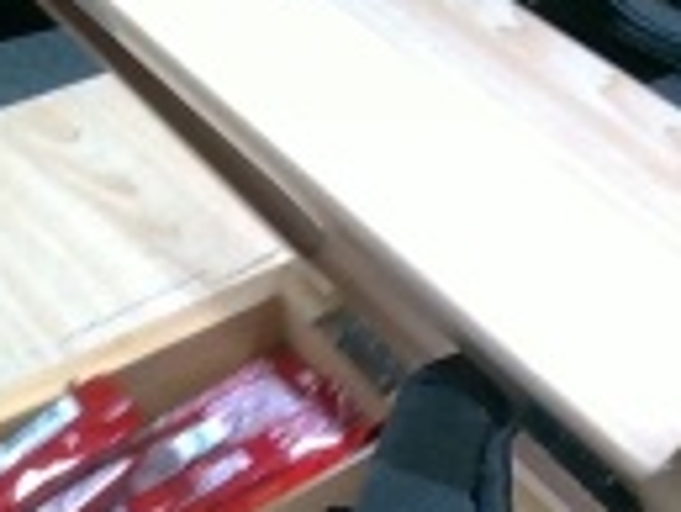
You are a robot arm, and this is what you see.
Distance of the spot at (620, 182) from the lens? 526 mm.
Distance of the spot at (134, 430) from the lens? 328 mm.
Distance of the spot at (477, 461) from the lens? 80 mm.
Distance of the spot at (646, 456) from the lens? 73 mm.
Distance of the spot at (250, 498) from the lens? 326 mm.
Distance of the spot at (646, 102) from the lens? 574 mm.
